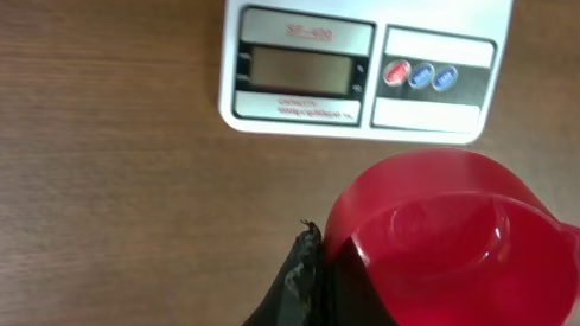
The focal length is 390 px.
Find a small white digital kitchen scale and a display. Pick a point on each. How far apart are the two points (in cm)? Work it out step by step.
Small white digital kitchen scale: at (368, 20), depth ≈ 19.6 cm
Display: at (293, 70), depth ≈ 19.4 cm
Offset across the image ≈ 4.6 cm
Depth offset = 19.6 - 19.4 = 0.2 cm
Straight-line distance = √(offset across the image² + depth offset²) = √(4.6² + 0.2²) = 4.6 cm
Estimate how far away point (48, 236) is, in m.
0.192
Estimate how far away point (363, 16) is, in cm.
19.5
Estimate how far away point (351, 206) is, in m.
0.089
